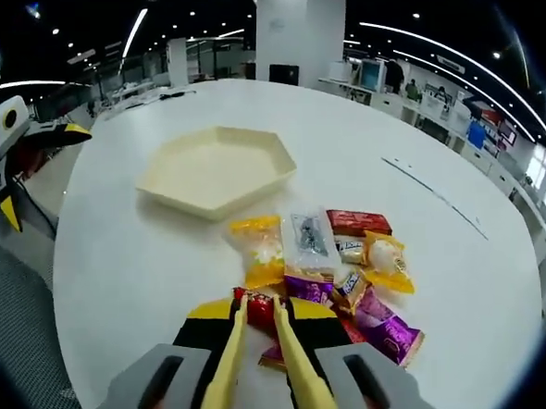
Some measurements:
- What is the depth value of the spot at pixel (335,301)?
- 5.3 inches
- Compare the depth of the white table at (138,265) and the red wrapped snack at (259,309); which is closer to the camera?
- the red wrapped snack
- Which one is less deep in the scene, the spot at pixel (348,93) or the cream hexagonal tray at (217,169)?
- the cream hexagonal tray at (217,169)
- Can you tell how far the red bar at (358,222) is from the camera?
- 7.7 inches
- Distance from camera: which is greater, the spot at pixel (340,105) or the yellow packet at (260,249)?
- the spot at pixel (340,105)
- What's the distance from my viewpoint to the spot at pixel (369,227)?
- 7.4 inches
